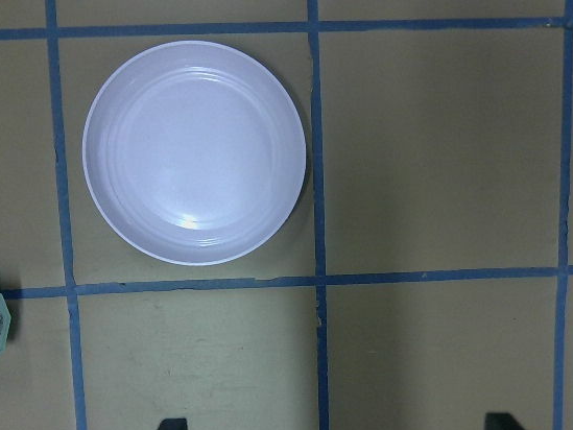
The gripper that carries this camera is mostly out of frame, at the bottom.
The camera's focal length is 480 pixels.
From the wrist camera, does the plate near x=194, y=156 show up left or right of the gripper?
left

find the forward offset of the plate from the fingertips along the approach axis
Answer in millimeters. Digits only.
308

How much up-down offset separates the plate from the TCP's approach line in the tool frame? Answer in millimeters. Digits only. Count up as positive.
+114

